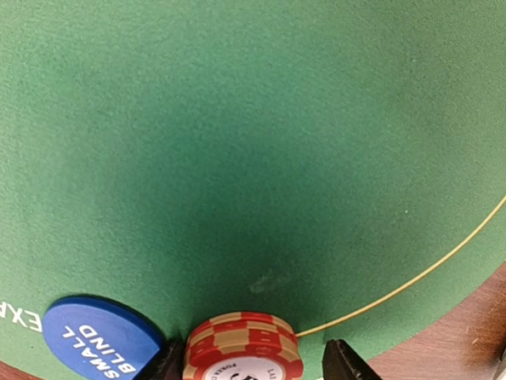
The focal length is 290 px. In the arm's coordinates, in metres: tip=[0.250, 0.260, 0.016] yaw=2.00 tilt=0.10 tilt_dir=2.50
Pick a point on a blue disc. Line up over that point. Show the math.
Blue disc: pixel (99, 338)
Spot straight below the gripper: (254, 357)
Offset right in the picture ≈ -0.053 m
Offset up in the picture ≈ 0.012 m
Picture right, in the arm's axes = (cos(yaw), sin(yaw)) = (cos(2.00), sin(2.00)) = (-0.416, 0.909)
Picture up, in the arm's axes = (-sin(yaw), cos(yaw)) = (-0.909, -0.416)
Move = offset right × picture right + offset up × picture up = -0.053 × (-0.416, 0.909) + 0.012 × (-0.909, -0.416) = (0.011, -0.053) m
Target = tip + move = (0.250, 0.260) + (0.011, -0.053) = (0.261, 0.207) m
Distance to move = √(0.011² + (-0.053)²) = 0.054 m
Lined up before moving (within 0.02 m)? 0.054 ≥ 0.02, so no
